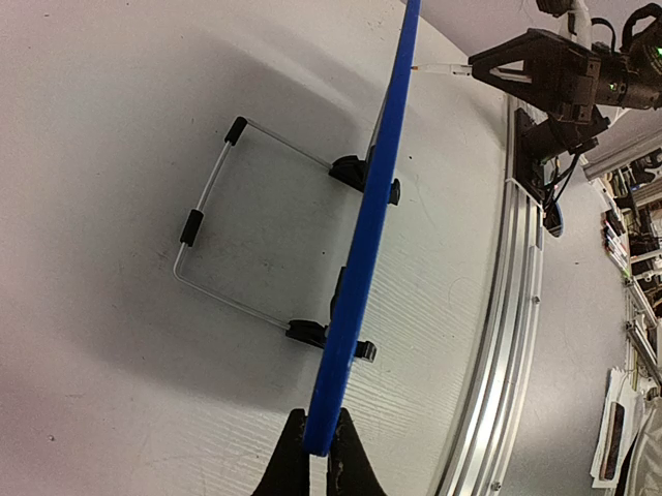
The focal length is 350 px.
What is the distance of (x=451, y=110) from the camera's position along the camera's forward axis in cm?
46.7

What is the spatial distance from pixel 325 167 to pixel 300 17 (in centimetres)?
23.2

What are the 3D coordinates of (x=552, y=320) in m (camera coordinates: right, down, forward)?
(0.334, 0.115, 0.427)

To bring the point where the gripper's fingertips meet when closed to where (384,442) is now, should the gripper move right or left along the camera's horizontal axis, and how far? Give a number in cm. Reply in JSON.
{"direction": "right", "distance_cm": 5.4}

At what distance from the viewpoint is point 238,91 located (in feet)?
1.03

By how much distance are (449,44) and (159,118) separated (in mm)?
532

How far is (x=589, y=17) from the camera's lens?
19.1 cm

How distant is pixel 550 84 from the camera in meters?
0.24

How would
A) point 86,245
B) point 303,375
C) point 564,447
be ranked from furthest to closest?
1. point 564,447
2. point 303,375
3. point 86,245

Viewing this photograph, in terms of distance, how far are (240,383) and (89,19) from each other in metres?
0.39

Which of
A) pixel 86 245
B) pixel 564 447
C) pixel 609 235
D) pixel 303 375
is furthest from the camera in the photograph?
pixel 609 235

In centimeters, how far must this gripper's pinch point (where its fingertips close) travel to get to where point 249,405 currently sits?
16.6

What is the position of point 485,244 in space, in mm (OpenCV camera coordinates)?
(203, 3, 407)

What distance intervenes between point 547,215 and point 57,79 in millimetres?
668

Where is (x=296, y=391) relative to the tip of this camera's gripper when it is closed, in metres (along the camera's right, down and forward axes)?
(-0.020, 0.063, 0.160)

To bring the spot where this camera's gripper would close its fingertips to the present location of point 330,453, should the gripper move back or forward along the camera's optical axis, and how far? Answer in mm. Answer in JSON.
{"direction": "back", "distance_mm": 24}

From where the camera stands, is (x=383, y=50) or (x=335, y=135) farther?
(x=383, y=50)

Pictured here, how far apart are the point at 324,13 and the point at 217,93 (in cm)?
23.1

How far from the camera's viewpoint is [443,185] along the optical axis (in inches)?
15.80

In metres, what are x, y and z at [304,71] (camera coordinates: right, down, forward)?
(-0.020, -0.189, 0.362)

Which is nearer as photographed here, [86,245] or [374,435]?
[86,245]

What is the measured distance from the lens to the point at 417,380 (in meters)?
0.30

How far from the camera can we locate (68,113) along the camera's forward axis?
233 millimetres

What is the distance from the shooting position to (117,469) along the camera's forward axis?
0.18 m

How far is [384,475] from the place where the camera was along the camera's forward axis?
25.9cm

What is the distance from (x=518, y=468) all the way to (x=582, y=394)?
211 mm
